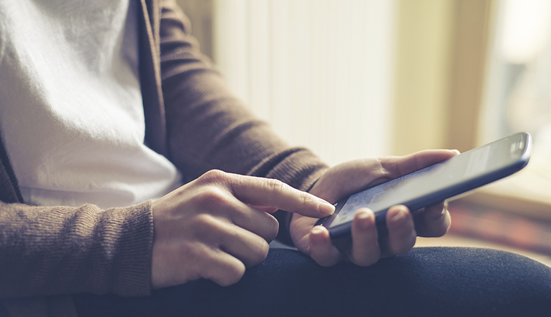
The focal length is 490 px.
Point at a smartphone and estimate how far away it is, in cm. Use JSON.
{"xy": [434, 184], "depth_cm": 27.4}
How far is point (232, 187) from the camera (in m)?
0.294
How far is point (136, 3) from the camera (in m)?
0.392
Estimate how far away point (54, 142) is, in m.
0.325
